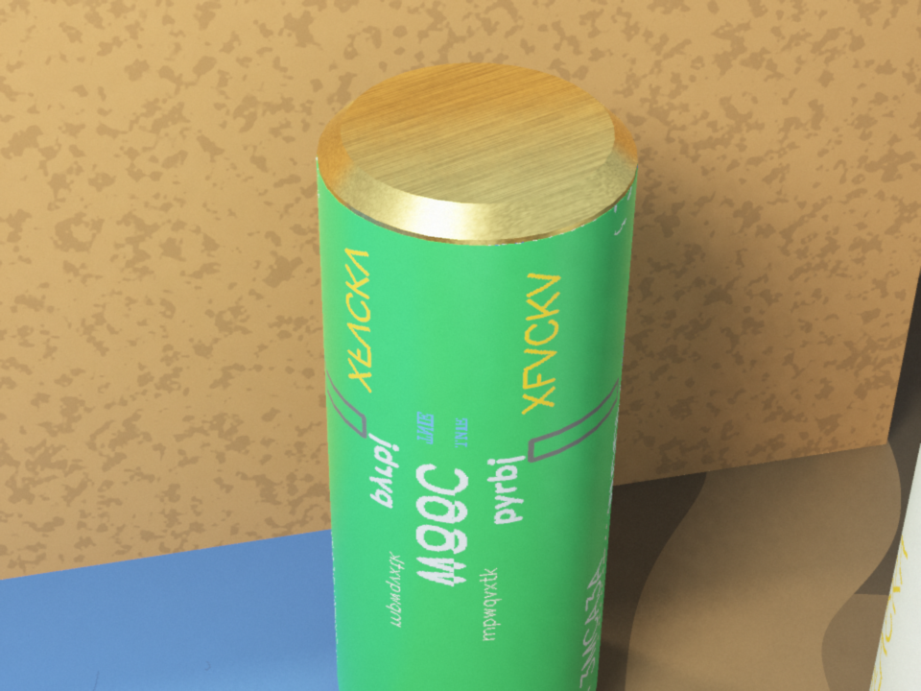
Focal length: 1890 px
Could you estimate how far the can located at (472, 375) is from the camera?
Approx. 30.8 cm
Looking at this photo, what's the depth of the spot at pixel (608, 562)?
Approx. 42.2 cm
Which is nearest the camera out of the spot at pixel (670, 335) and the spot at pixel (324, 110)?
The spot at pixel (324, 110)
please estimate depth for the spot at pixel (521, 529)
Approx. 33.0 cm
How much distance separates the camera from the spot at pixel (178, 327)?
Approx. 38.6 cm
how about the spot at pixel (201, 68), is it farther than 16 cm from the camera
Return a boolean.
True
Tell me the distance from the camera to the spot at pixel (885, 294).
Approx. 42.7 cm
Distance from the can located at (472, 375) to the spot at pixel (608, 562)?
Approx. 12.7 cm
